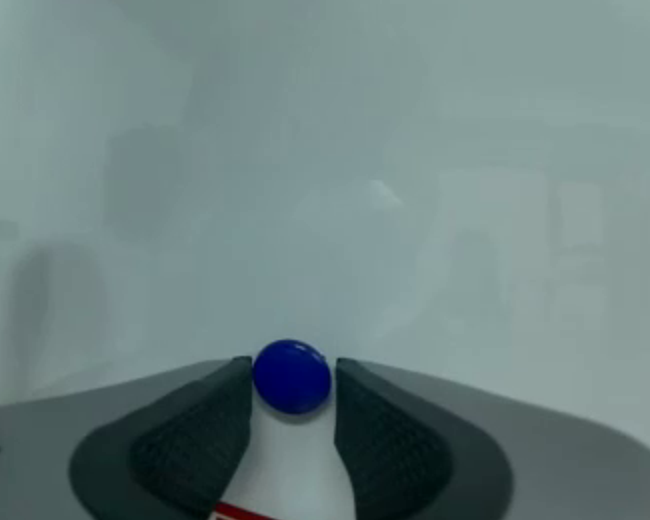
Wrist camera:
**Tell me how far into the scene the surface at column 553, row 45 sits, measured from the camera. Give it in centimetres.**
10.9 cm

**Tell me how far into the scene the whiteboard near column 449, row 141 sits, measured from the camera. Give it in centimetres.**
11.9 cm

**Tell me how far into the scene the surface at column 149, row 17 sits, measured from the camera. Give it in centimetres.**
12.4 cm

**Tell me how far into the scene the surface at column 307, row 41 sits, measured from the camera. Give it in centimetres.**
11.9 cm

